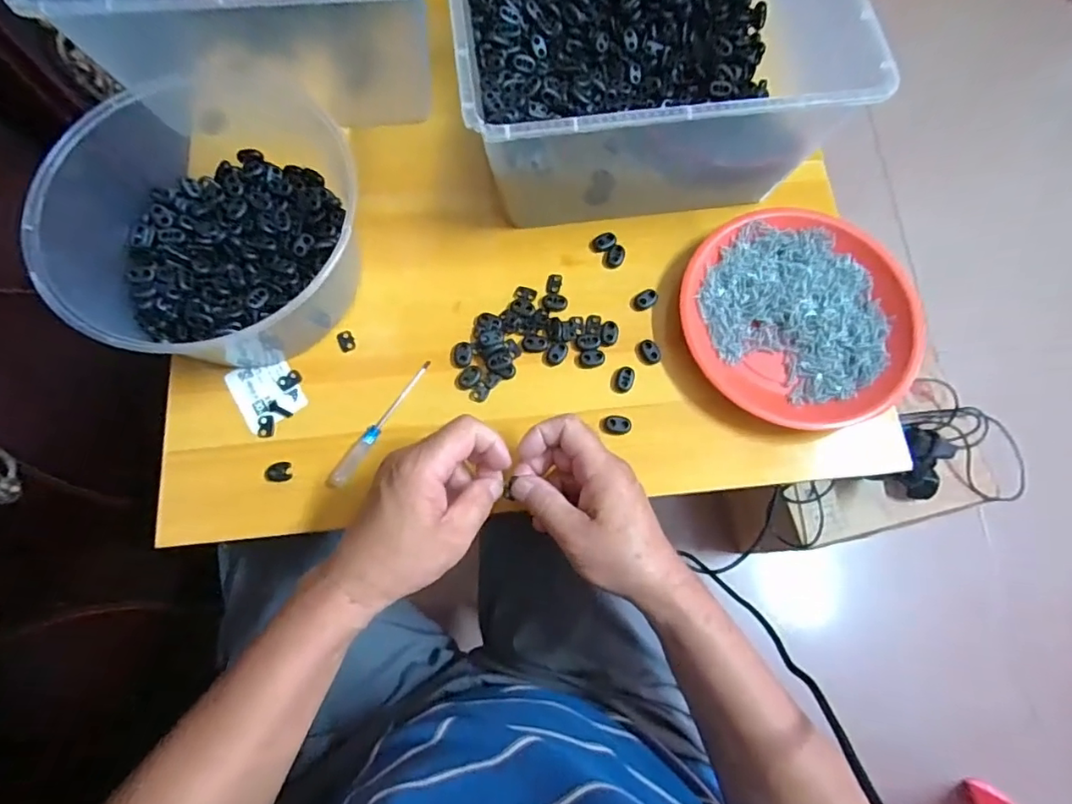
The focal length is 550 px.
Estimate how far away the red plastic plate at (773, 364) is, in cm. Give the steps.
Endpoints: (679, 318), (924, 318)
Actual span ≈ 20.9 cm
Span in pixels = 924 − 679 = 245 px
Depth = focal length × actual span ÷ span in pixels = 550 × 20.9 ÷ 245 = 46.9 cm
